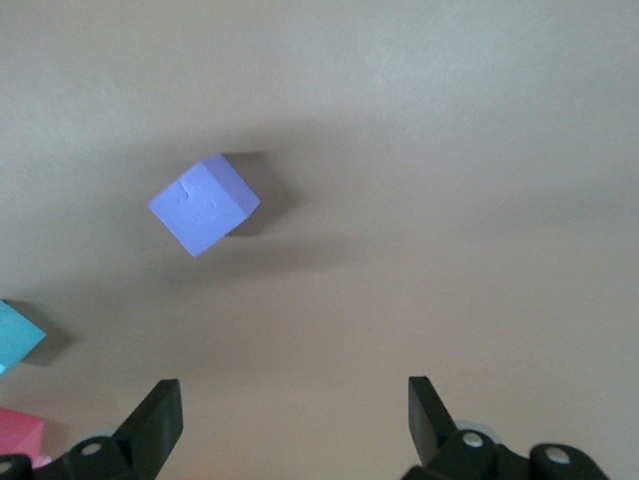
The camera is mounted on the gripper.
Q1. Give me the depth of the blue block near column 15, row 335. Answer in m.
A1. 0.41

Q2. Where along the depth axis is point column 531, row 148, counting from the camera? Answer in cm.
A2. 35

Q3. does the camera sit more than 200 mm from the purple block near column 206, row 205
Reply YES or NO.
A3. YES.

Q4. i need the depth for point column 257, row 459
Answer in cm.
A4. 49

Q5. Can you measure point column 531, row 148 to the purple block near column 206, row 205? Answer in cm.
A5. 29

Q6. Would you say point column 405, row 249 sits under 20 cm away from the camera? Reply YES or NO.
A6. NO.

